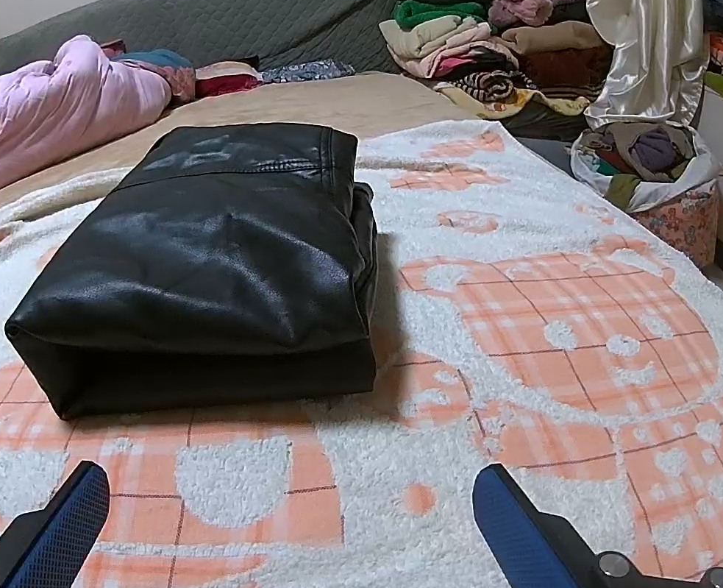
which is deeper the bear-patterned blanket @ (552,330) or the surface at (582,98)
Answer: surface at (582,98)
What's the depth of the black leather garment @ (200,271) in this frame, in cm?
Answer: 21.5
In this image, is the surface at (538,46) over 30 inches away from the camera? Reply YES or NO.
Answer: YES
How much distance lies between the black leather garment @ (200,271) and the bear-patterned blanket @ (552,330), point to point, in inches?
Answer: 8.9
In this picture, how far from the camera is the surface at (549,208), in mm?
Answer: 472
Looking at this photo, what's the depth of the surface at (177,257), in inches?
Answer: 8.7
